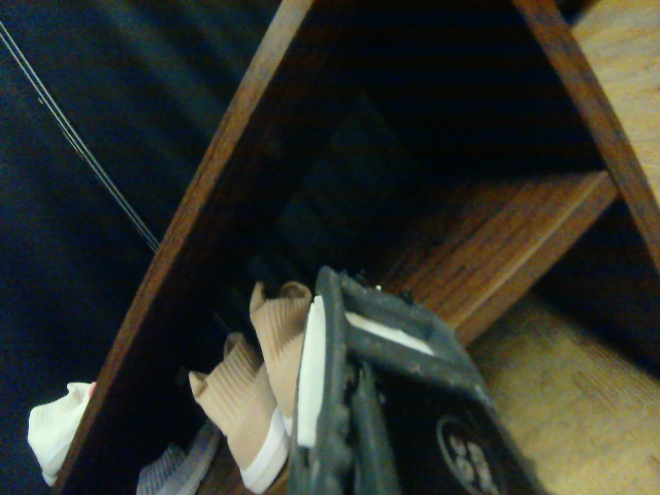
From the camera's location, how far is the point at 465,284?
18.3cm

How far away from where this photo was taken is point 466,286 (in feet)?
0.59

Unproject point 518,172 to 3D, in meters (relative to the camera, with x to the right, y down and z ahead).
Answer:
(0.144, -0.034, 0.215)

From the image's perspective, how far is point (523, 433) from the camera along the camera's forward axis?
0.677 ft

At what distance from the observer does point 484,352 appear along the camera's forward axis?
0.27 m

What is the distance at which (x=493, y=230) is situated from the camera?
0.20 meters

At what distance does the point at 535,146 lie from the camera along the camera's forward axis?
0.618ft

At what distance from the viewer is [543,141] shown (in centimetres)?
17.8

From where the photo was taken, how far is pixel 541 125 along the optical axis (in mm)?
170

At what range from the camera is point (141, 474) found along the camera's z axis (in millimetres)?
331
